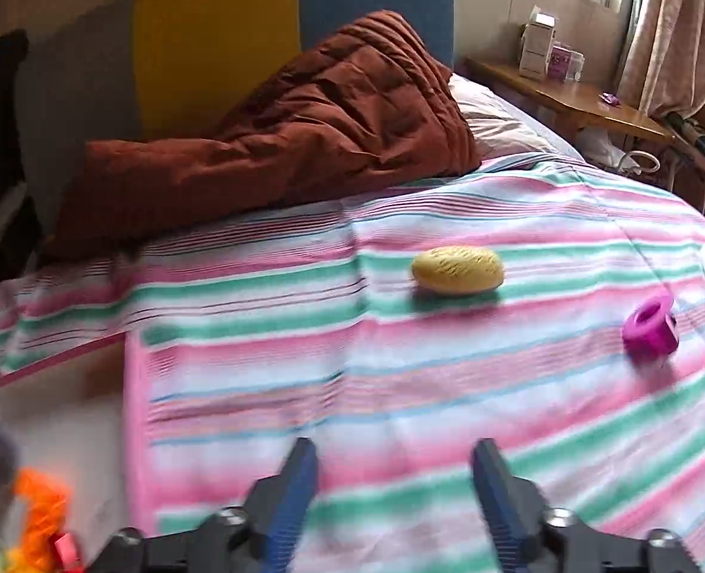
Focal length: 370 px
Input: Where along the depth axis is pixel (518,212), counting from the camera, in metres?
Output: 0.367 m
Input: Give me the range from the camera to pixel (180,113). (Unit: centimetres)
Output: 71.3 cm
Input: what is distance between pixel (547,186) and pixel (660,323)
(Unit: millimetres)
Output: 252 mm
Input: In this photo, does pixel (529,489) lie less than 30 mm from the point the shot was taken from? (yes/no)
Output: no
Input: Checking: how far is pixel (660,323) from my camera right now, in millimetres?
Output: 212 mm
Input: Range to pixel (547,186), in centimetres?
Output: 41.1 cm
